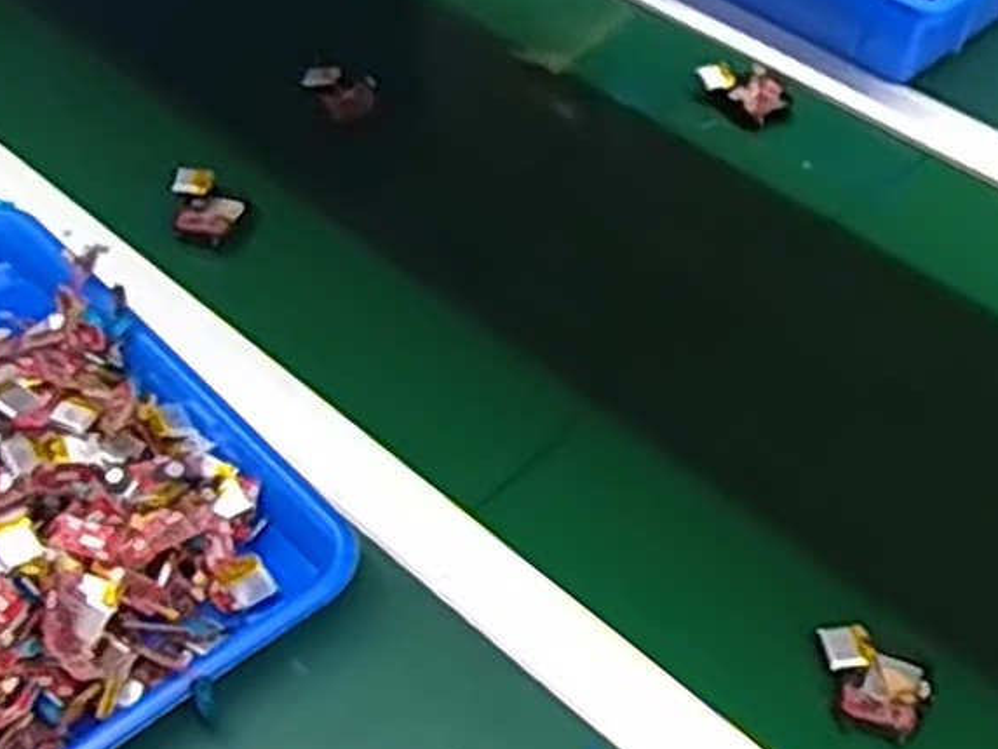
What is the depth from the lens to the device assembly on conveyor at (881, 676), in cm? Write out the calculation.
Edges: (815, 632), (928, 707)
Real span across the view ≈ 5.8 cm
Span in the image = √((928 − 815)² + (707 − 632)²) = 136 px
Focal length ≈ 1270 px
Depth = focal length × real span / span in the image = 1270 × 5.8 / 136 = 54.2 cm
